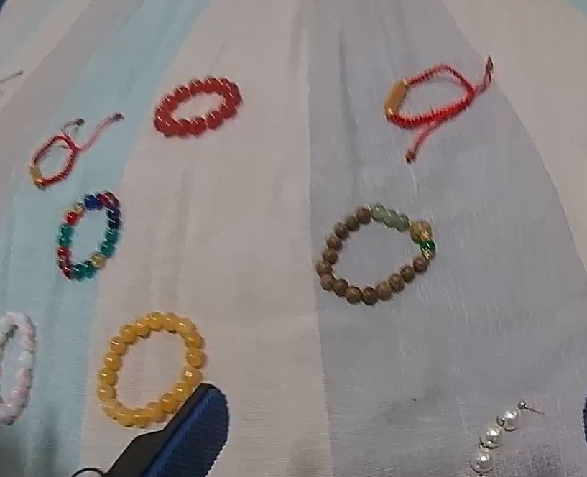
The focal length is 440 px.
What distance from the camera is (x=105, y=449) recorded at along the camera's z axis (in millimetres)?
212

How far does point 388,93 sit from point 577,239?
17.2cm

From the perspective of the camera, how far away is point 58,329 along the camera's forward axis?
26.4 cm

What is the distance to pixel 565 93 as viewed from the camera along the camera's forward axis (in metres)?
0.28

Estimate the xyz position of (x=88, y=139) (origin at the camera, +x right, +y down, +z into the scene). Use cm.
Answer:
(-19.4, -9.1, 37.4)

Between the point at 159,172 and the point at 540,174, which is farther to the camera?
the point at 159,172

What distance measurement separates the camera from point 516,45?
1.063 ft

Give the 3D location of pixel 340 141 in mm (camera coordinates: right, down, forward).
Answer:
(30, -65, 292)

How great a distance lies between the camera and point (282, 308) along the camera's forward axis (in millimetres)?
233

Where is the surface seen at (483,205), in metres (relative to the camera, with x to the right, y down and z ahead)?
(0.108, -0.020, 0.238)

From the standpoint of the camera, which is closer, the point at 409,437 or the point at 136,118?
the point at 409,437

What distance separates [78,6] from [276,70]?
61.6cm

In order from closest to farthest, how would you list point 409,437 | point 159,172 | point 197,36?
point 409,437 < point 159,172 < point 197,36

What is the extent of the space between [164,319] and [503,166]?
0.729ft

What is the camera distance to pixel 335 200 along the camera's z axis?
0.26 metres

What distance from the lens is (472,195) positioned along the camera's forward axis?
0.24m

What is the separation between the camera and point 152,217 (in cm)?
29.4

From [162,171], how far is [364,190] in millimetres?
154

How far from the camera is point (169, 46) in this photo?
453 mm

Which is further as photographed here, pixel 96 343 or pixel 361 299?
pixel 96 343

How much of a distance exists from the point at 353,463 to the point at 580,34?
408 millimetres

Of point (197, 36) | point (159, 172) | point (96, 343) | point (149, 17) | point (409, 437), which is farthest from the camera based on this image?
point (149, 17)

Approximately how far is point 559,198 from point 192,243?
0.23 meters
